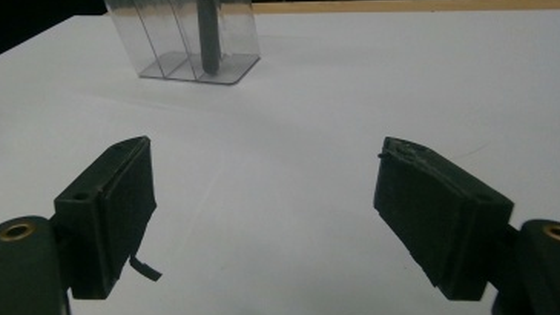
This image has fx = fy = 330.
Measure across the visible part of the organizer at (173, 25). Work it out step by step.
Actual size ≈ 13.4 cm
Edge pixels: (115, 25), (253, 25)
Size in pixels = 253 - 115 = 138 px
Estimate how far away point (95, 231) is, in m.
0.068
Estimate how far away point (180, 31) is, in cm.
28.7
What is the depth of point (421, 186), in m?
0.078
